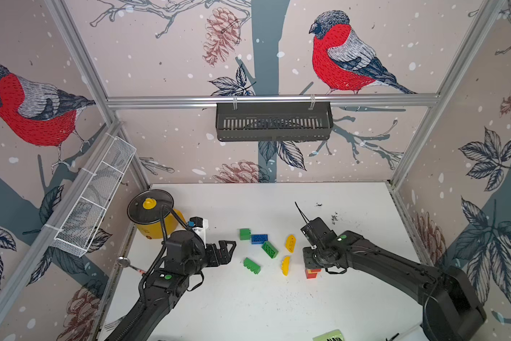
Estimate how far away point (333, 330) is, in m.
0.820
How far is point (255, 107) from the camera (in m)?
0.944
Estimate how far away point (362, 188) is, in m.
1.226
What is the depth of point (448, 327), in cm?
43.8
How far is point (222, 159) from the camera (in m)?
1.172
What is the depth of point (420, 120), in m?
1.027
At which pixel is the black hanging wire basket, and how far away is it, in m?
(311, 120), 0.954 m
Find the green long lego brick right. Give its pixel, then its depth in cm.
(270, 250), 97.9 cm
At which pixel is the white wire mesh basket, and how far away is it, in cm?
(118, 156), 108.1 cm
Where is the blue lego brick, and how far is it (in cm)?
(256, 239), 101.5 cm
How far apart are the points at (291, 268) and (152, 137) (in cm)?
77.3
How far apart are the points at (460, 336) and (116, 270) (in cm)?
105.7
